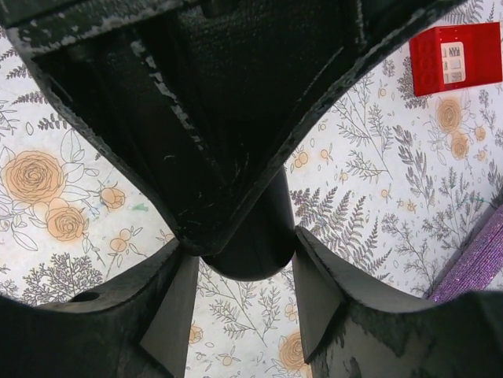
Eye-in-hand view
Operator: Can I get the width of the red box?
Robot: about 6.7 centimeters
